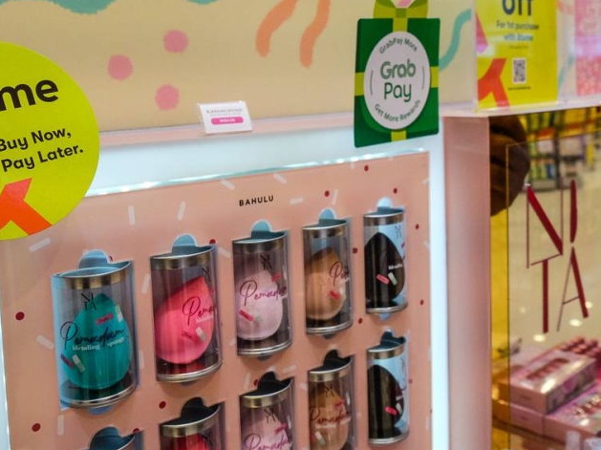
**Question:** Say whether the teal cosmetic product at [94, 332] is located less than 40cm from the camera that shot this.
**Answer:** No.

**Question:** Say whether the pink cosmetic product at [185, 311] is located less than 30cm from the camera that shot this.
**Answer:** No.

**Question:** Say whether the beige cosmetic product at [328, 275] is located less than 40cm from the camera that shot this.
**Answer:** No.

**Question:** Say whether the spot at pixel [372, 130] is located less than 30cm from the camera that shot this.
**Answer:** No.

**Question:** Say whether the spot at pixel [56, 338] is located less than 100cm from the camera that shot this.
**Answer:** Yes.

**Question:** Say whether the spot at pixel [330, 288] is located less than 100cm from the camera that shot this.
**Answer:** Yes.

